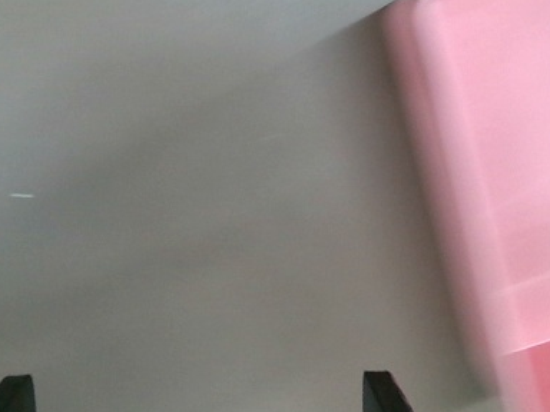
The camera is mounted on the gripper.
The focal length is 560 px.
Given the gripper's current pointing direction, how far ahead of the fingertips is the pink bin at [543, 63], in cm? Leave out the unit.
23.4
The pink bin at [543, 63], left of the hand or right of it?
right
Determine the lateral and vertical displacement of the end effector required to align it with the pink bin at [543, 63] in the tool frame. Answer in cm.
right by 22.8 / up by 11.5
